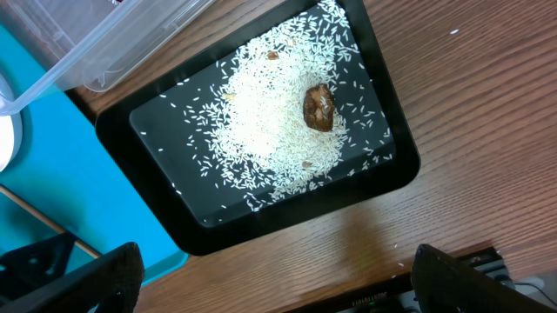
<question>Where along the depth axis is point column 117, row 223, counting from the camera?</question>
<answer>36.9 cm</answer>
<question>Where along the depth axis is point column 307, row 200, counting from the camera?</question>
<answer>31.4 cm</answer>
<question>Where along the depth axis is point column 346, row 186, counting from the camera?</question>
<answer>30.2 cm</answer>
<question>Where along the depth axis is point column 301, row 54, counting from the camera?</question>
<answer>26.0 cm</answer>
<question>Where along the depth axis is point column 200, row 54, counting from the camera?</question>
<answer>27.1 cm</answer>
